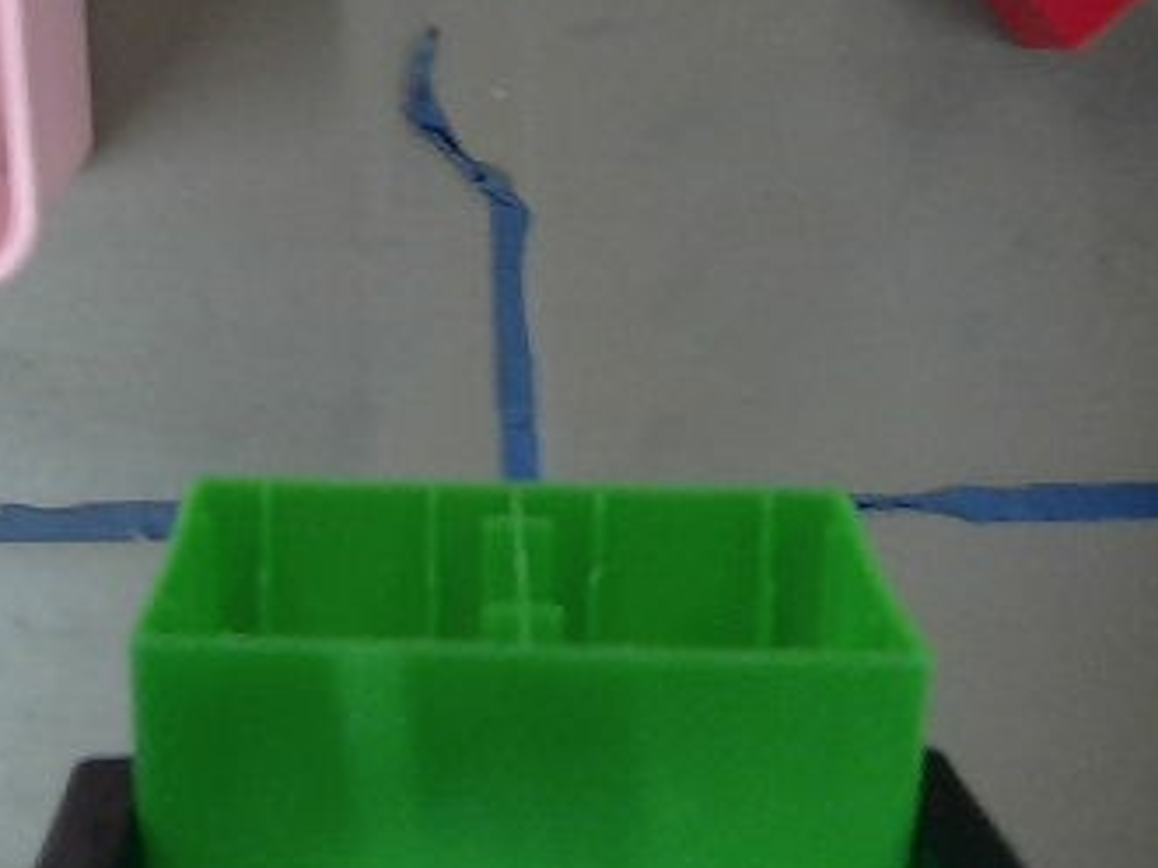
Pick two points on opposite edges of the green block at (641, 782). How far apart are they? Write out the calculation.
True size ≈ 6.4 cm
Edge pixels: (138, 782), (918, 782)
Size in pixels = 918 - 138 = 780 px
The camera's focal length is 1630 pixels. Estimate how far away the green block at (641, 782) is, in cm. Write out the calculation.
Distance from the camera = focal length * true size / size in pixels = 1630 * 6.4 / 780 = 13.4 cm
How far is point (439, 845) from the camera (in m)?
0.14
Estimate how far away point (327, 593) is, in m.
0.16
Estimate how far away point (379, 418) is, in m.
0.41
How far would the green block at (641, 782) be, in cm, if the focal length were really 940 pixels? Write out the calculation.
Distance from the camera = focal length * true size / size in pixels = 940 * 6.4 / 780 = 7.7 cm
